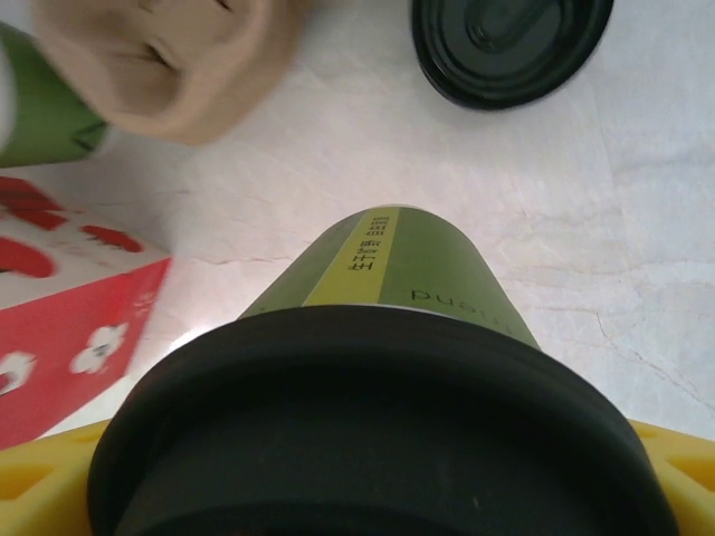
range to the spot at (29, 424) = 23 cm
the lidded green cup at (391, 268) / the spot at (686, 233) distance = 26 cm
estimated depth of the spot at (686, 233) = 26 cm
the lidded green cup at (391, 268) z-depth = 9 cm
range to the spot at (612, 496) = 6 cm
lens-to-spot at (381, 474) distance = 5 cm
